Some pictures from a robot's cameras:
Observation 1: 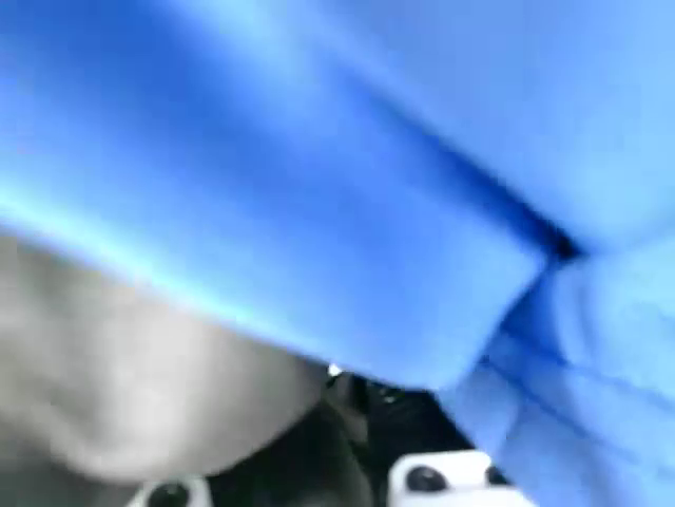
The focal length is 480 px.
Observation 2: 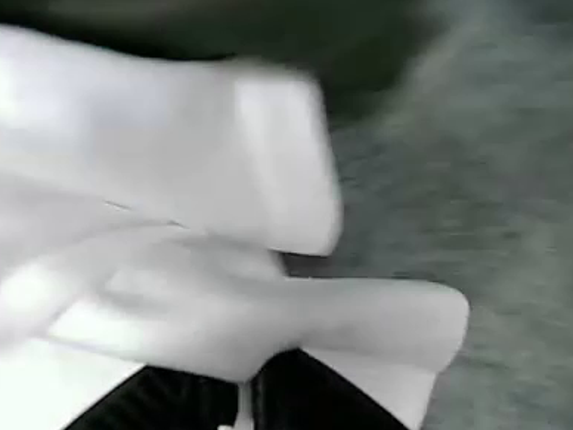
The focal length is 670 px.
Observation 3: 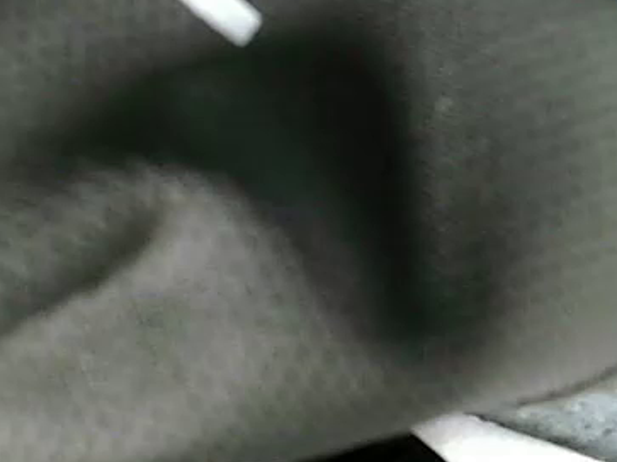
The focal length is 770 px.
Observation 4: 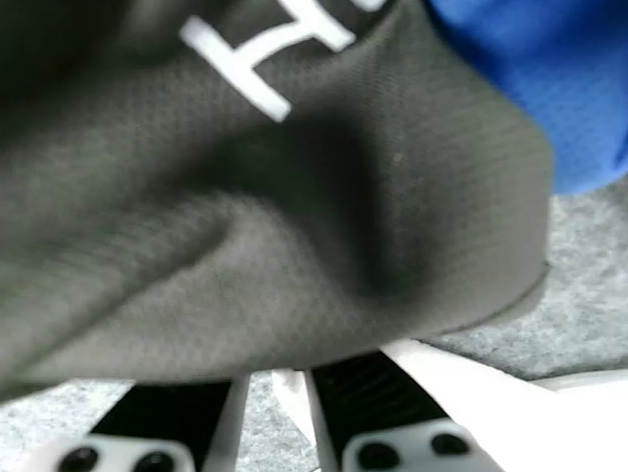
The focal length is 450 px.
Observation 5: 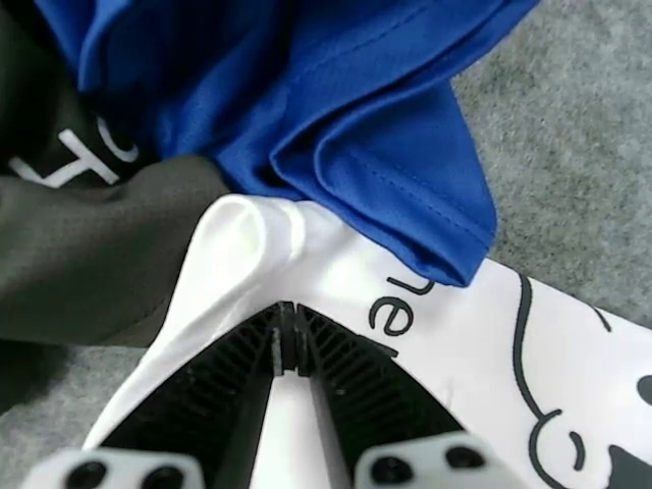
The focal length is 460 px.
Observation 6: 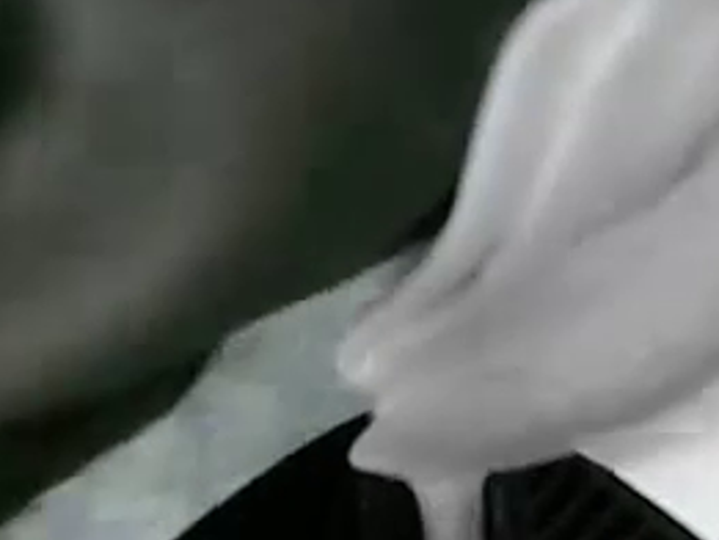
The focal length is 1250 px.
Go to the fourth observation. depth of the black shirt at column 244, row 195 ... 63 mm
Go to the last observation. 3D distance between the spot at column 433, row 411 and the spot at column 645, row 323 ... 24 mm
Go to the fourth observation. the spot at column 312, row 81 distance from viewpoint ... 68 mm
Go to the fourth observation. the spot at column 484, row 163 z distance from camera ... 70 mm
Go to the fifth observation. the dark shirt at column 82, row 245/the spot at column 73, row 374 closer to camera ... the dark shirt at column 82, row 245
